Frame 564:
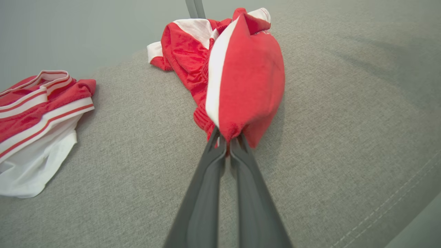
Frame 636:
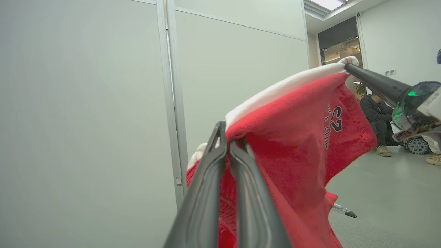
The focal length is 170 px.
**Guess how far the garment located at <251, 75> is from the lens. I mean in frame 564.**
10 cm

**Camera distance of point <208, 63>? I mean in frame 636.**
78 cm

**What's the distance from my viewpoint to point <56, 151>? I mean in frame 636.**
49 cm

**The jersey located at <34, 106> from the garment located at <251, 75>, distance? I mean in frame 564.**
26 cm

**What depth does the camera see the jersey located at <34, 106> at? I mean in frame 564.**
19 cm

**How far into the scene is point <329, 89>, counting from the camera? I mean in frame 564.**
18 cm

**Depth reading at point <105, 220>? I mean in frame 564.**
13 cm

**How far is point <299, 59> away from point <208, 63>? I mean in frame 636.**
69 cm

